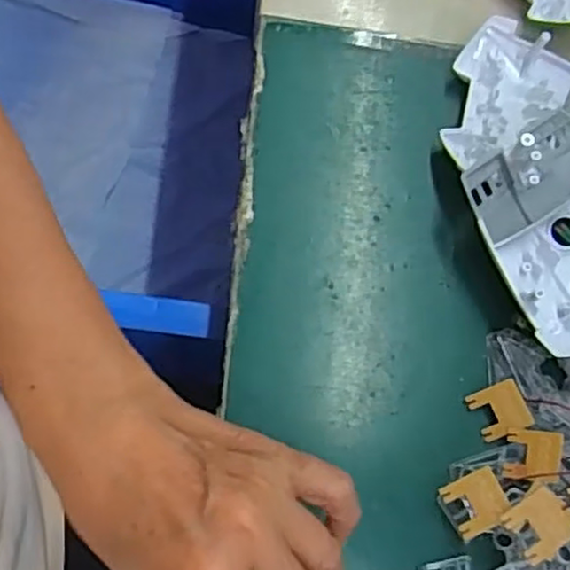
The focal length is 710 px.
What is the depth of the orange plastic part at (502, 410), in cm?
35.2
